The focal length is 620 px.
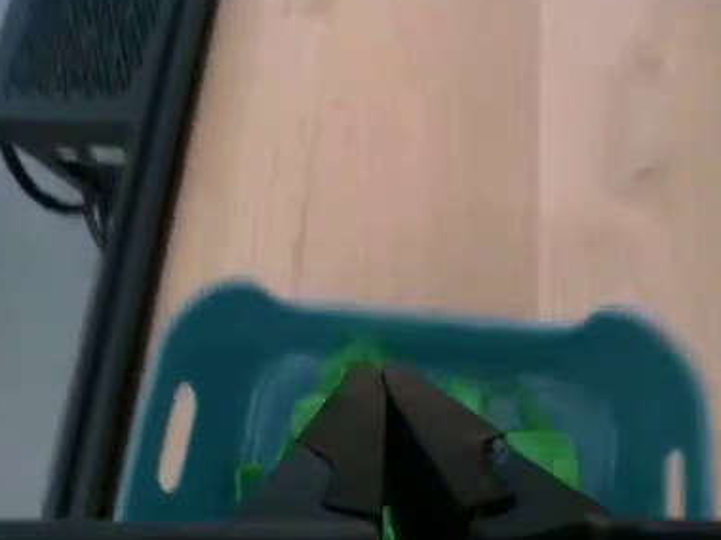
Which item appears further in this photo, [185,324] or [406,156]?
[406,156]

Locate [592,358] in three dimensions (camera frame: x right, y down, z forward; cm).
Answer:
(7.0, 2.7, 18.9)

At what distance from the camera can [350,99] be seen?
0.275 metres

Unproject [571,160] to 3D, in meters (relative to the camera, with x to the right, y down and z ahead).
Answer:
(0.081, -0.042, 0.243)

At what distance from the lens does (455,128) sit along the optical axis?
0.259 meters

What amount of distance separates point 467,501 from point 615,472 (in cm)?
15.8

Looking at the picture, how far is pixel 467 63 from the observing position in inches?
10.58

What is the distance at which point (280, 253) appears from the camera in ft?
0.840

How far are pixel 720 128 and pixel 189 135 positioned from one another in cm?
22.0

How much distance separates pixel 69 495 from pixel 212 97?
7.27 inches

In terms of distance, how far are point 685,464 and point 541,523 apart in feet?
0.402

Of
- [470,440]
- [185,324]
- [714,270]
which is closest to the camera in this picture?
[470,440]

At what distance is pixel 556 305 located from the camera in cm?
22.5

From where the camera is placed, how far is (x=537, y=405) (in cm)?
21.0

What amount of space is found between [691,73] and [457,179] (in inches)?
3.84

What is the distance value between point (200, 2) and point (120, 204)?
11.3cm

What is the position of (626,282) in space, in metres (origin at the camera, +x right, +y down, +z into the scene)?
(0.094, 0.005, 0.223)

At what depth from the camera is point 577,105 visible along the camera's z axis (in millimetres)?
251

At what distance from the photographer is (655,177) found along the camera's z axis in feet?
0.768

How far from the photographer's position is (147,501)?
17.9 cm

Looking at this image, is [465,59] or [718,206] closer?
[718,206]

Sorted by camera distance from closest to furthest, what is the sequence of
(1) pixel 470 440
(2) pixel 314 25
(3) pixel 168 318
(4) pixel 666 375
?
(1) pixel 470 440 → (4) pixel 666 375 → (3) pixel 168 318 → (2) pixel 314 25

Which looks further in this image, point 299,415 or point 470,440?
point 299,415
